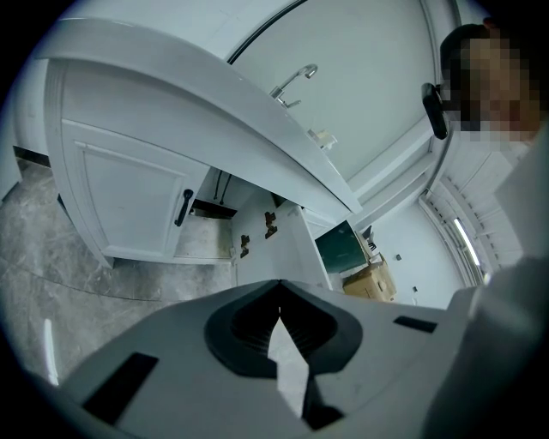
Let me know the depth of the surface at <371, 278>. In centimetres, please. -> Roughly 141.2 centimetres.
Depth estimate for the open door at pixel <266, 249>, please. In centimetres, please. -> 46.0 centimetres from the camera.
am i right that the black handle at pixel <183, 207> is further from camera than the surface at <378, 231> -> no
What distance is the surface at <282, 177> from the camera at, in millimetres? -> Approximately 274 millimetres.
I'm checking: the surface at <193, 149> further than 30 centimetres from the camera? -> no
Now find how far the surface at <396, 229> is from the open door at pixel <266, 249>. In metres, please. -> Straight line: 4.628 metres.
